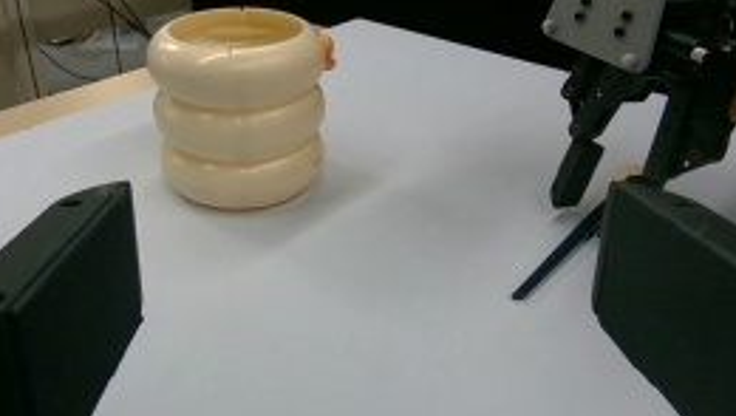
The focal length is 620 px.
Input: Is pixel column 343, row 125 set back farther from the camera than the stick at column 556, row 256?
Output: Yep.
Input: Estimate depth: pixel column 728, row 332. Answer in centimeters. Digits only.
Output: 7.9
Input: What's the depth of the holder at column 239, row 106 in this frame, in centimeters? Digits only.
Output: 32.2
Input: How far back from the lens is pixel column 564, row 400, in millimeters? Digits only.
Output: 264
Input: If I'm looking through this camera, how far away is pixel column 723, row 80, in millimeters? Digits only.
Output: 284
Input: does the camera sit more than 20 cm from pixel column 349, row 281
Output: Yep.
